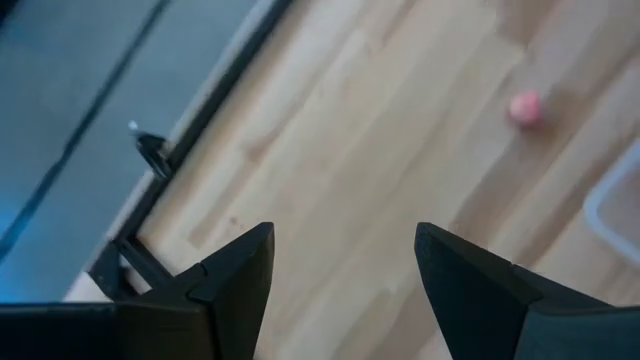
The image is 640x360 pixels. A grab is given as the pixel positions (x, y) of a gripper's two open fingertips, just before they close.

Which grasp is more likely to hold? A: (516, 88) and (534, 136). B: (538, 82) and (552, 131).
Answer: A

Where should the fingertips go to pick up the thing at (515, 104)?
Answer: [[504, 97], [545, 127]]

